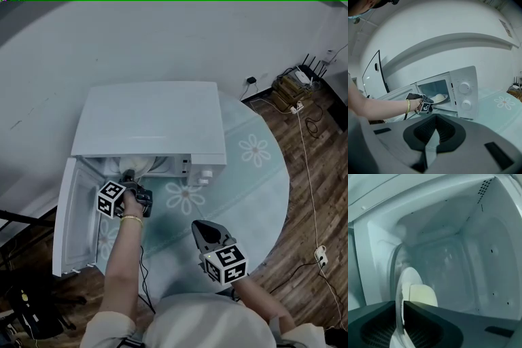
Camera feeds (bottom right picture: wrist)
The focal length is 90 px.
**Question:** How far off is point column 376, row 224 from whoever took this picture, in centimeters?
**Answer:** 10.4 centimeters

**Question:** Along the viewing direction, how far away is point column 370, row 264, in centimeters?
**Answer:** 9.8 centimeters

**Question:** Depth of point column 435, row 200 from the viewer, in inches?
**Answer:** 4.3 inches

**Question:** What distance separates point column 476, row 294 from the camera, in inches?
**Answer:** 12.5 inches

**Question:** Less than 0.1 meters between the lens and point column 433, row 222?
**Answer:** Nope

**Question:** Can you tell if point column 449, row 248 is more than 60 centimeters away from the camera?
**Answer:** Nope

